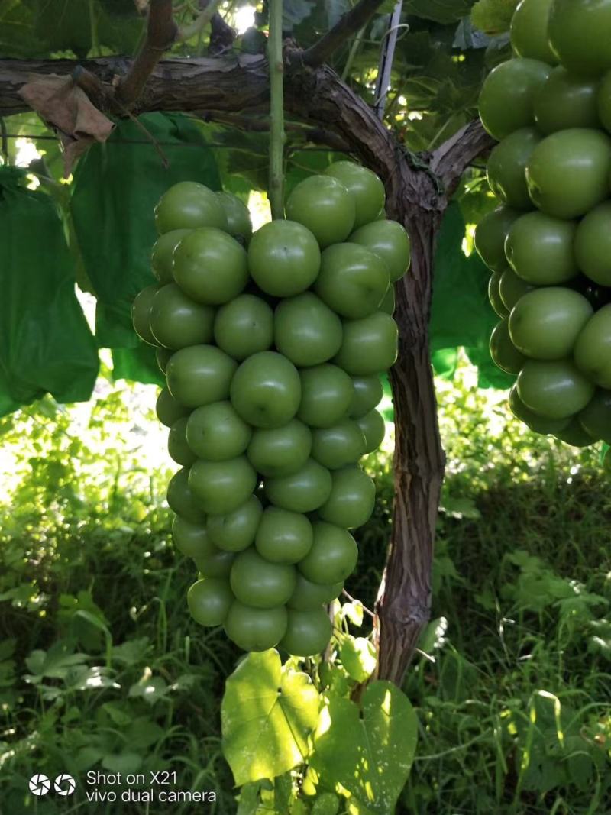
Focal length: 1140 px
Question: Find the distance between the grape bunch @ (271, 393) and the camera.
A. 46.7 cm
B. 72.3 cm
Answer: A

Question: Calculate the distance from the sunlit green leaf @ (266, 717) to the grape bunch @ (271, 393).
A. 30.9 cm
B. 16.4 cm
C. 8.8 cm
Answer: A

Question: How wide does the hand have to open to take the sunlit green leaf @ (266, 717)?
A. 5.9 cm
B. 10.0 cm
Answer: A

